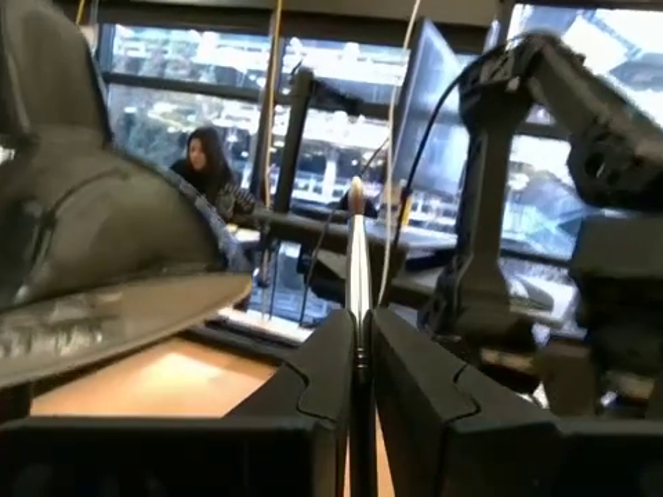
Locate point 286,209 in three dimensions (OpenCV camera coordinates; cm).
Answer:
(-12.4, -10.8, 122.8)

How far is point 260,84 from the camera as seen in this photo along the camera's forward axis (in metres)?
2.96

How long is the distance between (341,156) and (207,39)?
1.23 metres

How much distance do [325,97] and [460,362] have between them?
123.6 cm

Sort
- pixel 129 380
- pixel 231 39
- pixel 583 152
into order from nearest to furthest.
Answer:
1. pixel 583 152
2. pixel 129 380
3. pixel 231 39

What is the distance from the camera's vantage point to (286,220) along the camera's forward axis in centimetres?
115.7

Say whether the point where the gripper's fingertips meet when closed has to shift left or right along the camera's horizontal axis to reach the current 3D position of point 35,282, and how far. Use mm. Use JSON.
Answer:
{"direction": "left", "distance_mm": 110}

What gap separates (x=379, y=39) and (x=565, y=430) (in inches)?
105.81

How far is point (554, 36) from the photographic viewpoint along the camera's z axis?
43.3cm

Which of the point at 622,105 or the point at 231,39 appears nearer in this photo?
the point at 622,105

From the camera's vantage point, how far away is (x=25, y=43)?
0.18 meters

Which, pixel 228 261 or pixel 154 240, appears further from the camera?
pixel 228 261

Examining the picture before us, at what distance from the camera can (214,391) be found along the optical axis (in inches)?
19.60

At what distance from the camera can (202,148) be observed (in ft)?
7.78

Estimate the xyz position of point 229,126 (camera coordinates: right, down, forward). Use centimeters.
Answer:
(-70.2, -84.2, 307.1)

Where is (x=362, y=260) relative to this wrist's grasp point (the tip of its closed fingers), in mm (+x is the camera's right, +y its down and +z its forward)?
(0, -17, 6)

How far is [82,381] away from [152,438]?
0.51 metres

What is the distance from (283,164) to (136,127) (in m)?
2.50

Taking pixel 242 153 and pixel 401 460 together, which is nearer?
pixel 401 460

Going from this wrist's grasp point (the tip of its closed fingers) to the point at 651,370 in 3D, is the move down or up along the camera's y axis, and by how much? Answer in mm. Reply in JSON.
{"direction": "down", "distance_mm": 41}

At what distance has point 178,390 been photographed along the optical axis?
1.593ft

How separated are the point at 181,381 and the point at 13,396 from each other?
0.22 meters

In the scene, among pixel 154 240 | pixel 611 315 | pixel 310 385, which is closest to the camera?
pixel 310 385

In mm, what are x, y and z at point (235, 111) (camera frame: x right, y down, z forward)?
(-656, -935, 3035)

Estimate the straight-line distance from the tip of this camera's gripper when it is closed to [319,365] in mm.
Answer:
37

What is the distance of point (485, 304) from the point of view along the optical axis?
1.599ft

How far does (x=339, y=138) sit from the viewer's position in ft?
9.09
